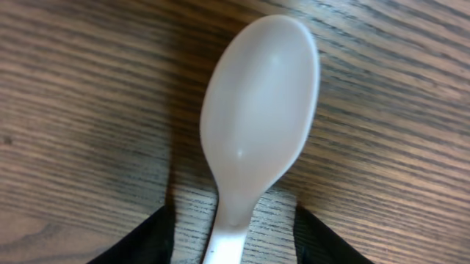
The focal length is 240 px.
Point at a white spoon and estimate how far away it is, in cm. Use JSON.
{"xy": [260, 100], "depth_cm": 6.6}
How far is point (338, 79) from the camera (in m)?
0.074
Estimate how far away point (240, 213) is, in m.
0.083
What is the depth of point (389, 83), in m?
0.074
